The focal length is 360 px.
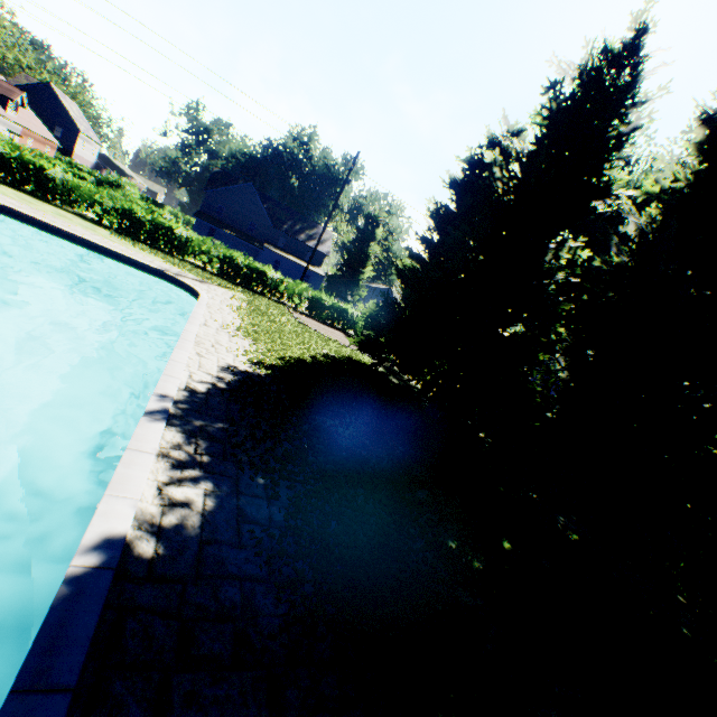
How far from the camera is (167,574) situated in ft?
9.96

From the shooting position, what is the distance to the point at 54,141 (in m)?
51.3

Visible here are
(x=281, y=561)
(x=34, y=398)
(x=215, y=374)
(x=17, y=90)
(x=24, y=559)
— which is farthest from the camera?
(x=17, y=90)

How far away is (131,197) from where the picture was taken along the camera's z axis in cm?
3475

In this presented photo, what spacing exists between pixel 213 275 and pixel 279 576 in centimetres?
2159

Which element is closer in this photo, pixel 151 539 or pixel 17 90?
pixel 151 539

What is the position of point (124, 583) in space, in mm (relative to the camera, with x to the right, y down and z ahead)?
(-1830, 1760, 2809)

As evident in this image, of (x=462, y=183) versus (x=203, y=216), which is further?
(x=203, y=216)

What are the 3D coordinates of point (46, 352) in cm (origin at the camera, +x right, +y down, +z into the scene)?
(-927, -18, 1066)

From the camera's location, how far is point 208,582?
314 centimetres

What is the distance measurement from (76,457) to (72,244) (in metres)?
11.9

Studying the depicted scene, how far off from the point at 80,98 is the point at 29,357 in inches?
4012

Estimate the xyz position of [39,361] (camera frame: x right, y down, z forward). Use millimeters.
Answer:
(-8870, 78, 9977)

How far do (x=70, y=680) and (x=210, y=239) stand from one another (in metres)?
24.3

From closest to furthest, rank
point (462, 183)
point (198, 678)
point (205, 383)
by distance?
1. point (198, 678)
2. point (205, 383)
3. point (462, 183)

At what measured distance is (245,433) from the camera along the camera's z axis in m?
5.89

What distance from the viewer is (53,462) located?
21.9 feet

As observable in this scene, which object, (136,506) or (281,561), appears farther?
(281,561)

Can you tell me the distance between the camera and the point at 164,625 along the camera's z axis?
265 cm

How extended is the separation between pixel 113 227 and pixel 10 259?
785 cm

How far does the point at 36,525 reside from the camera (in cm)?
532

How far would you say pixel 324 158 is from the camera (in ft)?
231

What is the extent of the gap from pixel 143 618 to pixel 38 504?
4649 mm
